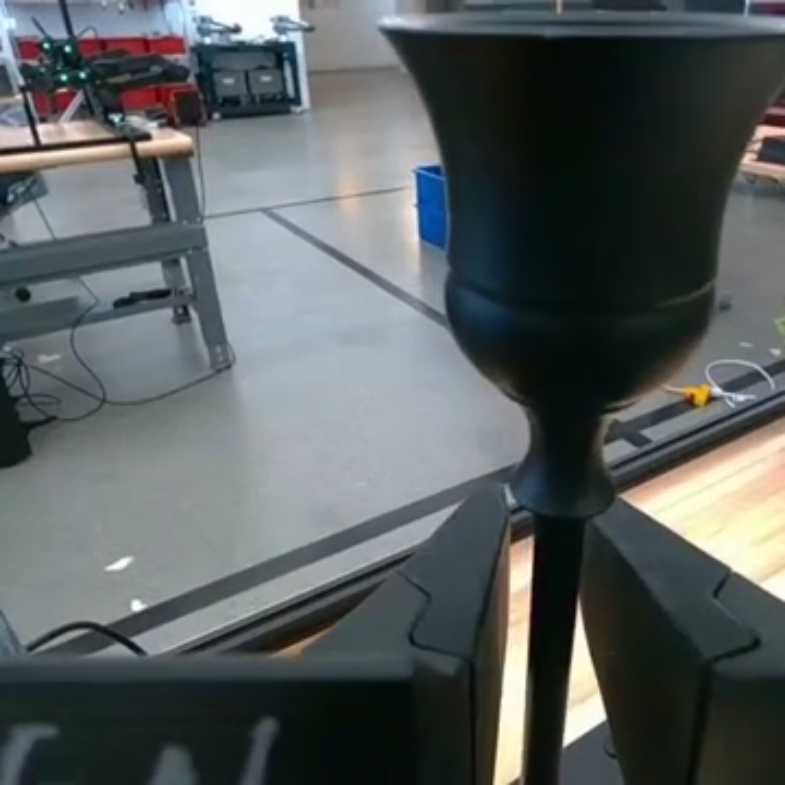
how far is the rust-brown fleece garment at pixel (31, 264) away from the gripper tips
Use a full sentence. I can't find the rust-brown fleece garment in this picture.
